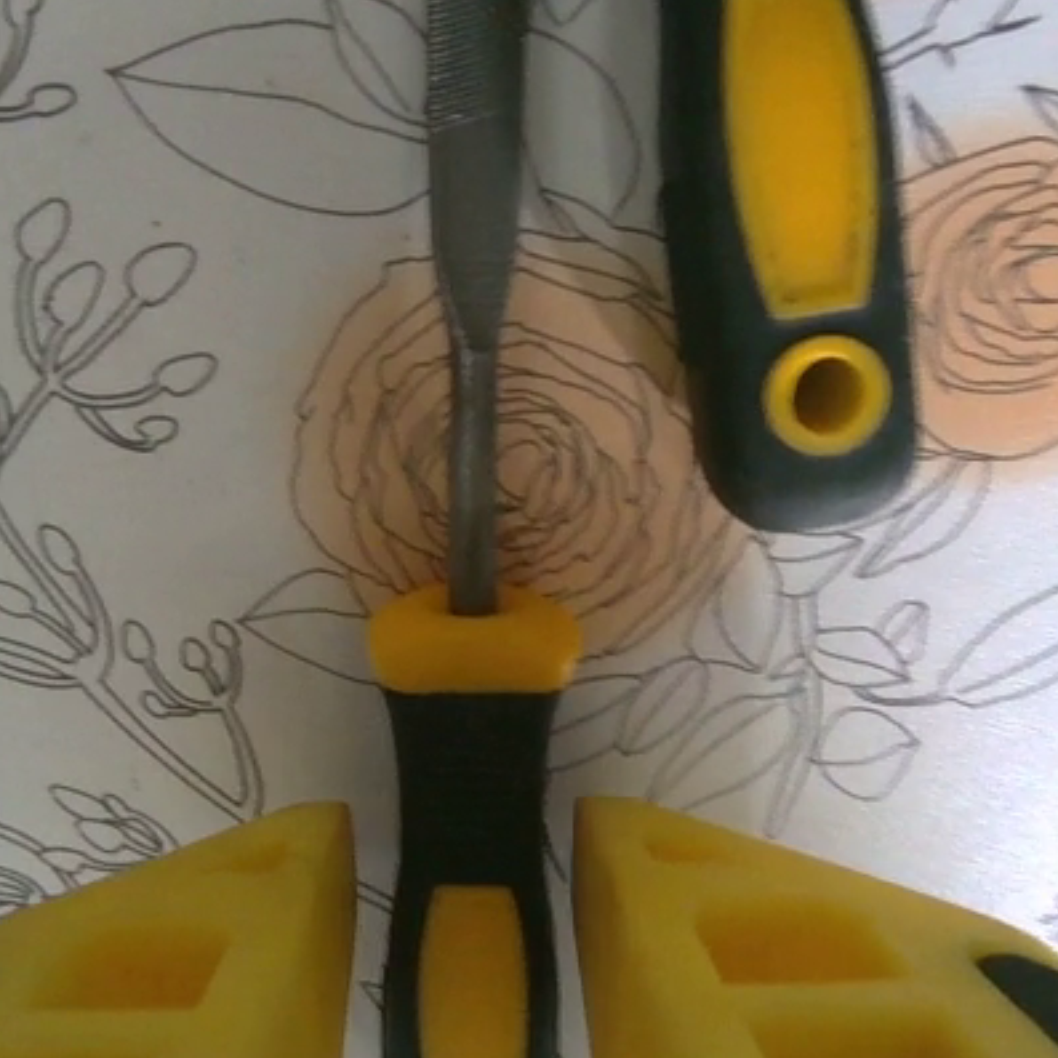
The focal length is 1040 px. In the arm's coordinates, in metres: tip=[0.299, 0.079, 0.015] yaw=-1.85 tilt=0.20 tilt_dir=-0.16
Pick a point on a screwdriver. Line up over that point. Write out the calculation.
Screwdriver: at (774, 102)
Where the gripper would land: (466, 851)
Offset right in the image ≈ 0.021 m
Offset up in the image ≈ 0.062 m
Image right, in the arm's axes = (cos(yaw), sin(yaw)) = (cos(-1.85), sin(-1.85)) = (-0.276, -0.961)
Image up, in the arm's axes = (-sin(yaw), cos(yaw)) = (0.961, -0.276)
Move = offset right × image right + offset up × image up = 0.021 × (-0.276, -0.961) + 0.062 × (0.961, -0.276) = (0.054, -0.037) m
Target = tip + move = (0.299, 0.079) + (0.054, -0.037) = (0.353, 0.042) m
Length of the move = √(0.054² + (-0.037)²) = 0.065 m
Already lined up (within 0.02 m)? 0.065 ≥ 0.02, so no
